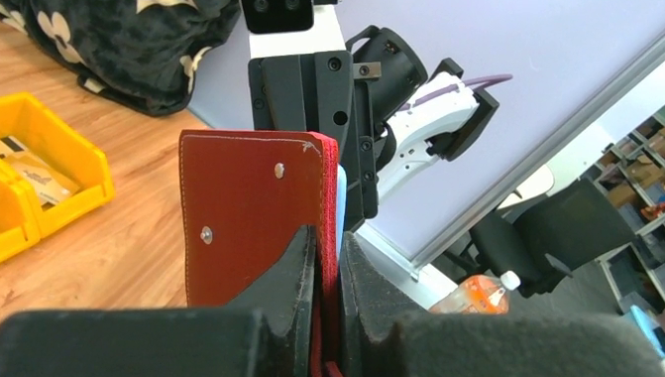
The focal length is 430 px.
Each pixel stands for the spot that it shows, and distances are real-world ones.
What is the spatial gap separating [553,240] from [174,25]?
7.876 feet

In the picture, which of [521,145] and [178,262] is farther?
[521,145]

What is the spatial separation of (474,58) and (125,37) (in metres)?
0.609

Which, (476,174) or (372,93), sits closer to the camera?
(372,93)

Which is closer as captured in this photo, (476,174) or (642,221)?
(476,174)

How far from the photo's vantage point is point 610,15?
694mm

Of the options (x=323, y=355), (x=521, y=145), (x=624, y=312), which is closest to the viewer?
(x=323, y=355)

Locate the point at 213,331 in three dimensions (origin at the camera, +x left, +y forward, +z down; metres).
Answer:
(0.009, 0.034, 0.011)

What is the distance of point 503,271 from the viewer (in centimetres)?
227.8

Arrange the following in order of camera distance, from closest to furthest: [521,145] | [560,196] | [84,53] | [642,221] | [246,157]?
1. [246,157]
2. [84,53]
3. [521,145]
4. [560,196]
5. [642,221]

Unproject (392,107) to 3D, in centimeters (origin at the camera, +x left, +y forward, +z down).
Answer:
(-4.7, 33.0, -6.2)

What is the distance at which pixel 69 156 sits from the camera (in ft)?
1.930

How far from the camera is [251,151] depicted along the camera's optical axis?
0.135 m

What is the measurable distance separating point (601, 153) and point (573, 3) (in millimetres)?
3440

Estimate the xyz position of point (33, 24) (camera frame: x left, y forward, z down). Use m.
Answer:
(0.527, 0.737, -0.289)

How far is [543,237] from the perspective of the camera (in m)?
2.521

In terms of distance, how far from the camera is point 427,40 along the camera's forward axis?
2.581 feet

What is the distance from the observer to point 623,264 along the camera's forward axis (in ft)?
15.142

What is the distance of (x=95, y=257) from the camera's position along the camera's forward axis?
561 millimetres

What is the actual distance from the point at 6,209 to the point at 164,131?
35.7 centimetres

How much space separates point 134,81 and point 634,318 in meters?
4.181

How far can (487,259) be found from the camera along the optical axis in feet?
7.706

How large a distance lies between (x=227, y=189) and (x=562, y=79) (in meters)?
0.784
